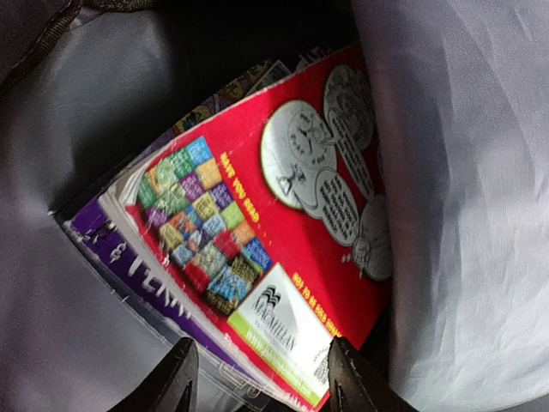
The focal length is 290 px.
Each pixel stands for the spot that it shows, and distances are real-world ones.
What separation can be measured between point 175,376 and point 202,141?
0.227 feet

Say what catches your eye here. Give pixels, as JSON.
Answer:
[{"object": "red book", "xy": [283, 232]}]

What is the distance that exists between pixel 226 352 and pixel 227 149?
0.07m

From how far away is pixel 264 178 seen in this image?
3.97 inches

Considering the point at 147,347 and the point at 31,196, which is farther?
the point at 147,347

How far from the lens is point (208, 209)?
0.09 m

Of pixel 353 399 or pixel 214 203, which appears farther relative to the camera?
pixel 214 203

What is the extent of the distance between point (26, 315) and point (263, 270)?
4.42 inches

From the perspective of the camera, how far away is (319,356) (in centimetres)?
11.1

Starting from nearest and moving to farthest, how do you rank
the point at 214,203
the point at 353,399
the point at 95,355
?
the point at 353,399, the point at 214,203, the point at 95,355

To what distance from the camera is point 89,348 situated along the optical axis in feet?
0.36

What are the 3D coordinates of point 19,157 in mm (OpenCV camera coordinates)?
(-112, -19, 98)

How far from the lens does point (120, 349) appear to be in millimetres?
120

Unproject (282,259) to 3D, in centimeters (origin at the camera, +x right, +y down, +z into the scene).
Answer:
(0.6, 2.1, 10.4)

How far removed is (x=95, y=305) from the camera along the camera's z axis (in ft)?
0.38

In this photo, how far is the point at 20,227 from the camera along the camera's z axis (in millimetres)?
98

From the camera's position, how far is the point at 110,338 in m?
0.12

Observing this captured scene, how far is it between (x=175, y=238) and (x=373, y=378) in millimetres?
69
